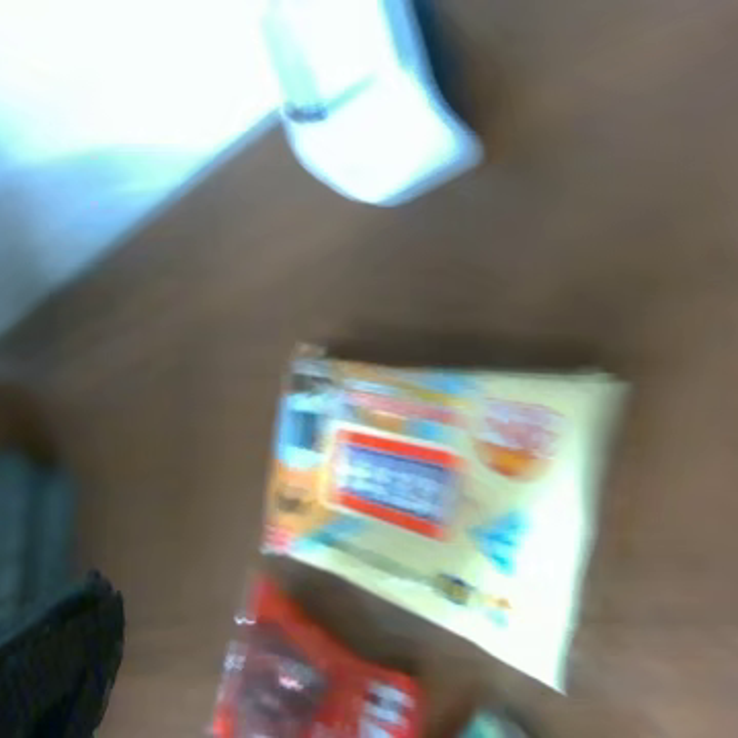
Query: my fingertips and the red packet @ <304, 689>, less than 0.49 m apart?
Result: yes
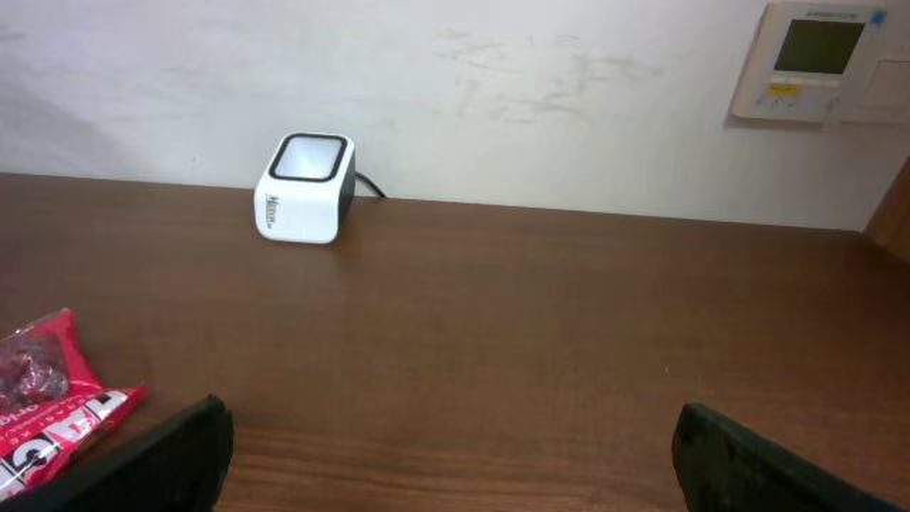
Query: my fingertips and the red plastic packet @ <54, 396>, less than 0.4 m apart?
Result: yes
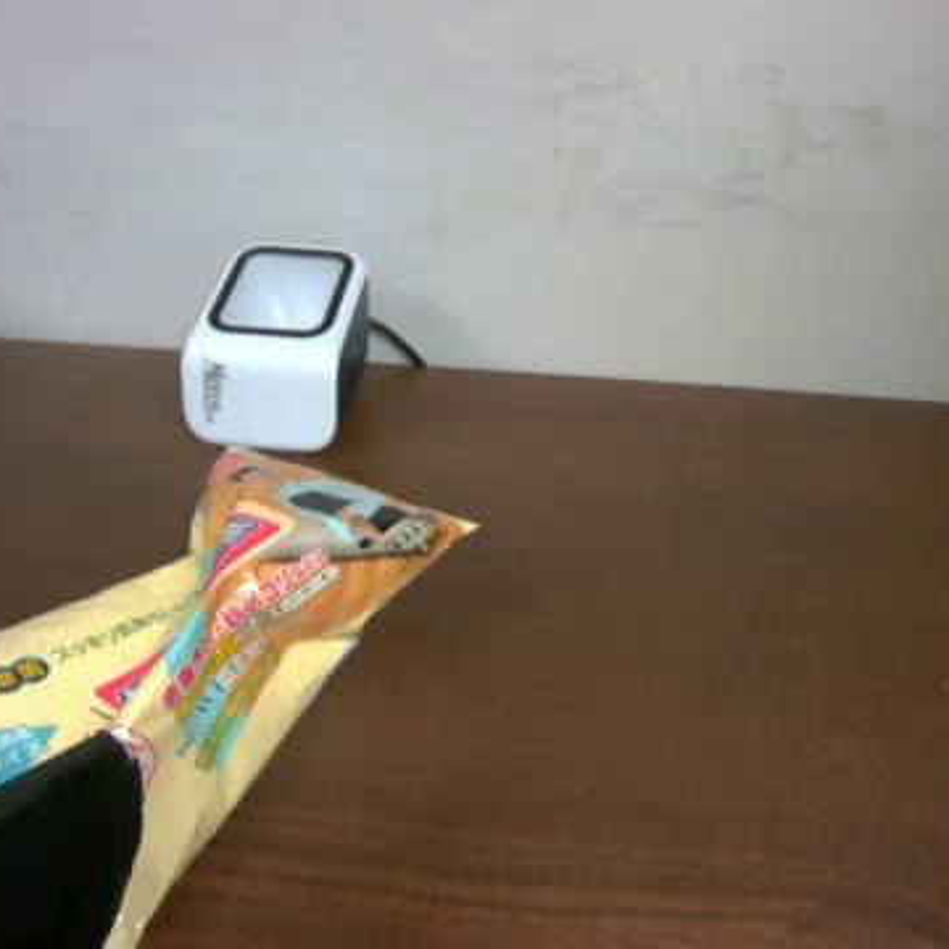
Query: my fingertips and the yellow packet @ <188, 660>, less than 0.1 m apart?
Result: no
